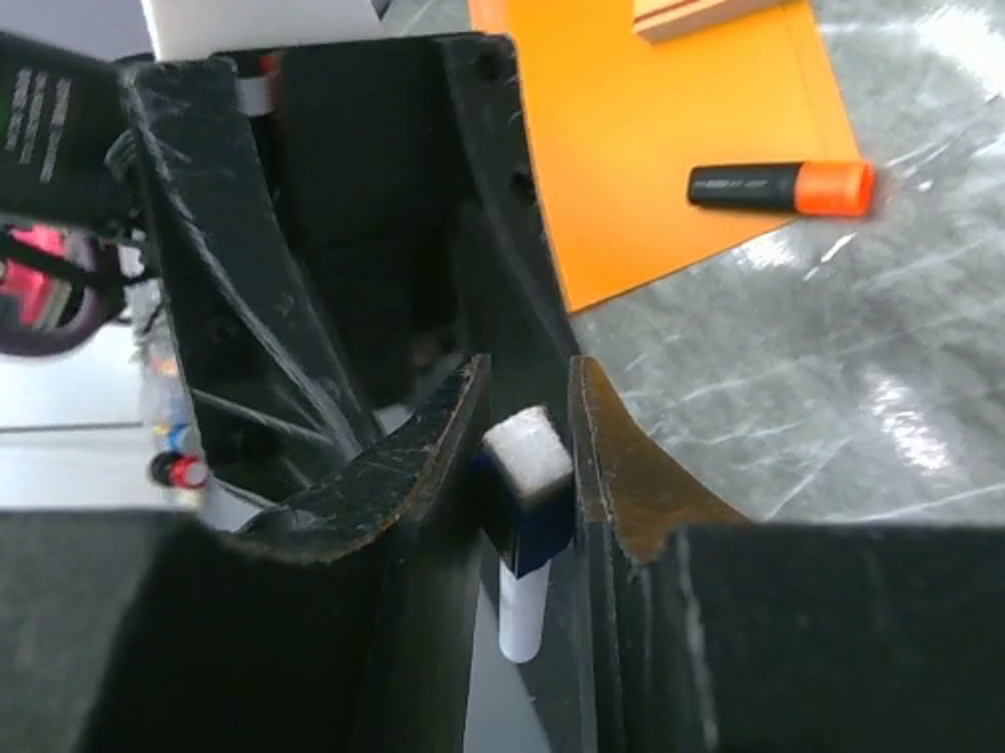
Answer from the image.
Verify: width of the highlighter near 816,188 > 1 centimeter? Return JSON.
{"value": true}
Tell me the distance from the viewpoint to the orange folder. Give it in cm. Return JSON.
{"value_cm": 51.2}
